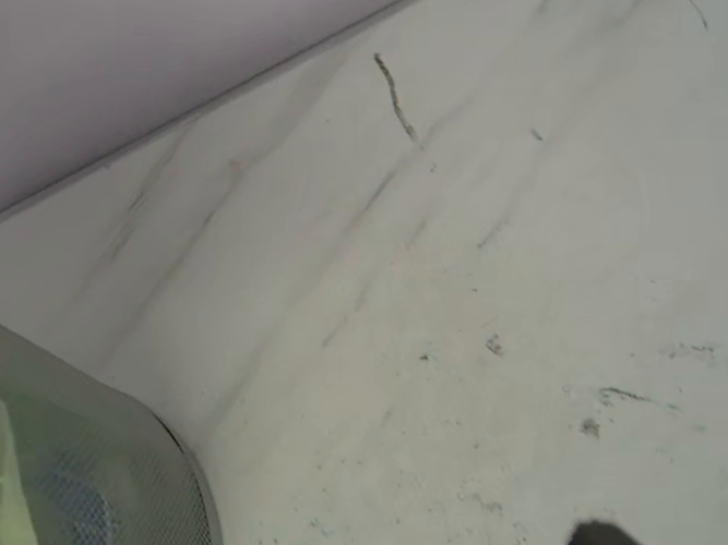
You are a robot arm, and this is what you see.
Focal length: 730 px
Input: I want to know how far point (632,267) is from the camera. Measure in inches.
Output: about 16.7 in
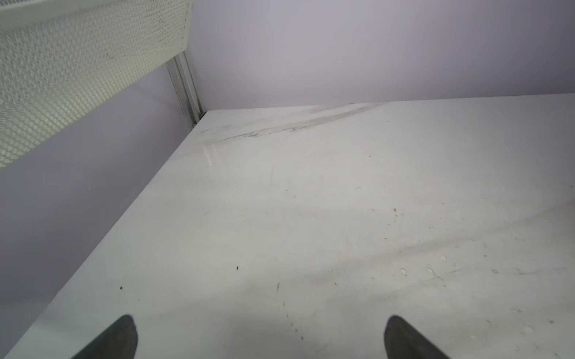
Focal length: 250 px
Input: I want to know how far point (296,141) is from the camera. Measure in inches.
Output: about 13.9 in
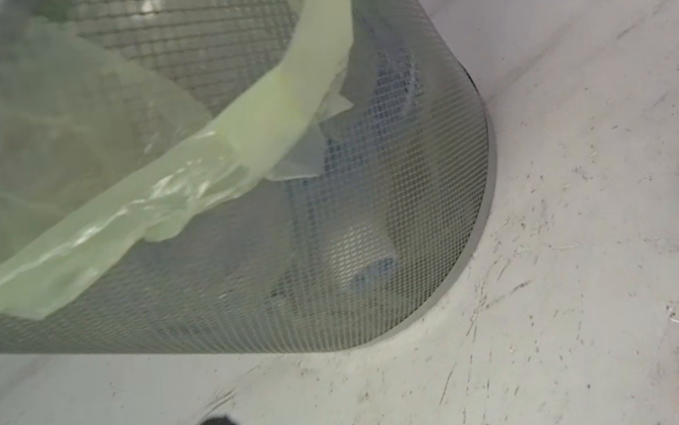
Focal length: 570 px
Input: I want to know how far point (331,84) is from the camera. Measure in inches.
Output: about 6.6 in
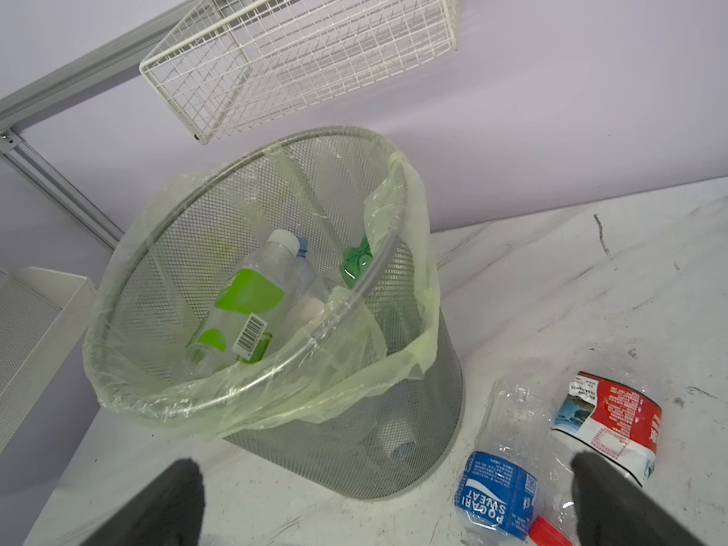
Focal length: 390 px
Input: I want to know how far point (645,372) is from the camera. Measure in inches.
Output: about 15.2 in
